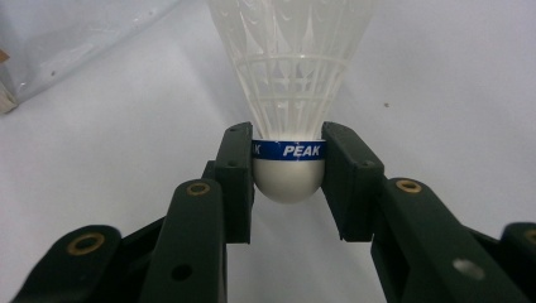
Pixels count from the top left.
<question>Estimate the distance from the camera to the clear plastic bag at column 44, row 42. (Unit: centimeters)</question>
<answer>15.9 cm</answer>
